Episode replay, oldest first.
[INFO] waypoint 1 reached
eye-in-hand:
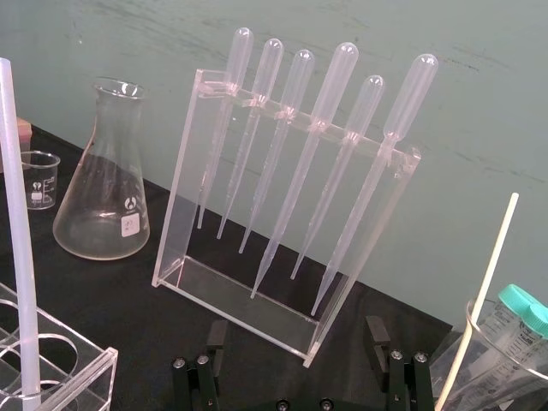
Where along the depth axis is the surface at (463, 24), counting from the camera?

About 0.504 metres

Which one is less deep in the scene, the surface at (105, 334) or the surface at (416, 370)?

The surface at (416, 370)

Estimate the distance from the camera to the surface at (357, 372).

About 0.289 metres

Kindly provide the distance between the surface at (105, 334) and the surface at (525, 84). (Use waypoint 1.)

About 0.629 metres

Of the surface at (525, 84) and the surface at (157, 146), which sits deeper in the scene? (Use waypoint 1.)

The surface at (157, 146)

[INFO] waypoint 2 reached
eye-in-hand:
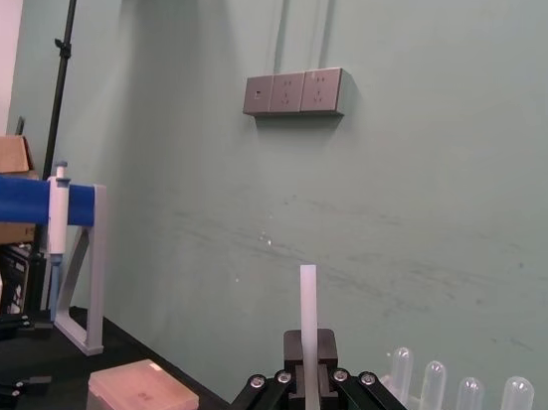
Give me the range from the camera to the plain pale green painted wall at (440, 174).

About 0.655 metres

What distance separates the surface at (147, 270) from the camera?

About 1.233 metres

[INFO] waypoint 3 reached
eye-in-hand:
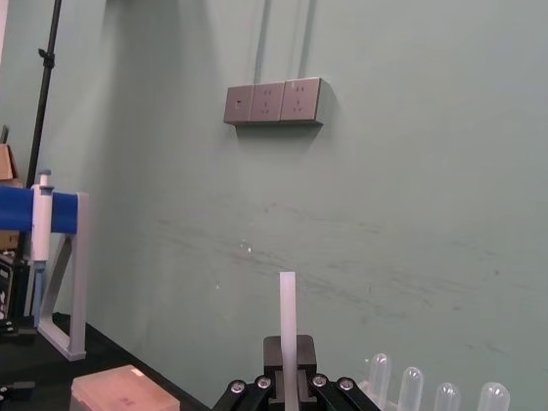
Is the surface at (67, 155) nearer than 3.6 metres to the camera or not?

Yes

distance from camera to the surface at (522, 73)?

About 0.585 metres

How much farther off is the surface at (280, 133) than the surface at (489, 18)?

About 0.248 metres

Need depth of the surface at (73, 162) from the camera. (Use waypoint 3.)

About 1.524 metres

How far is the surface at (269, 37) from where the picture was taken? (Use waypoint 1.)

About 0.607 metres

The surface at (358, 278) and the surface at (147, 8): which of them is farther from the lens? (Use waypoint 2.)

The surface at (147, 8)

